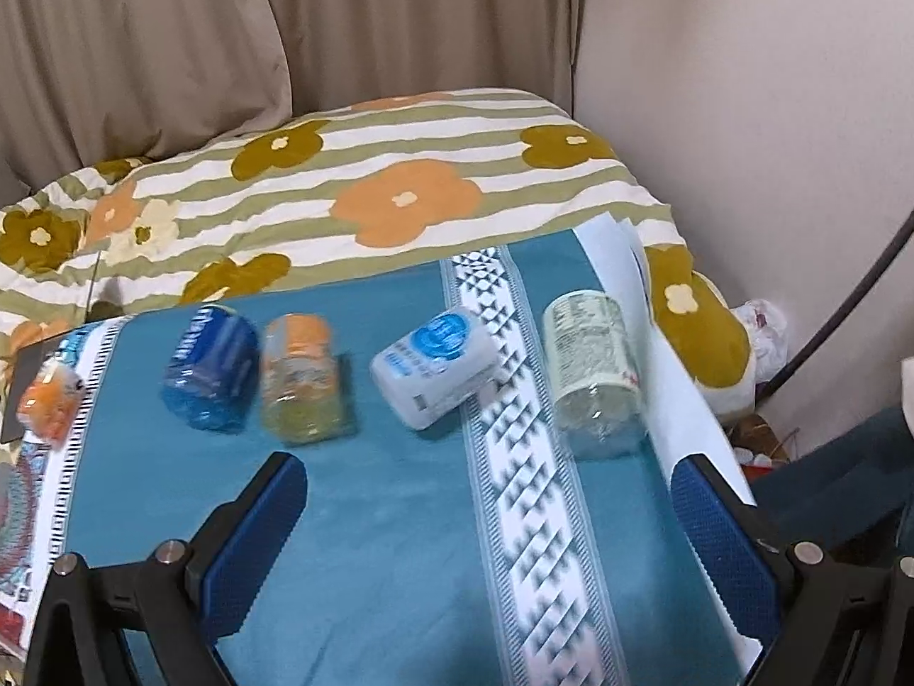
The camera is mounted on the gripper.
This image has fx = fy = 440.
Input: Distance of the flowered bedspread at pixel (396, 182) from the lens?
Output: 83.4 cm.
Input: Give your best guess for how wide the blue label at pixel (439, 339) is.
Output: 3.7 cm.
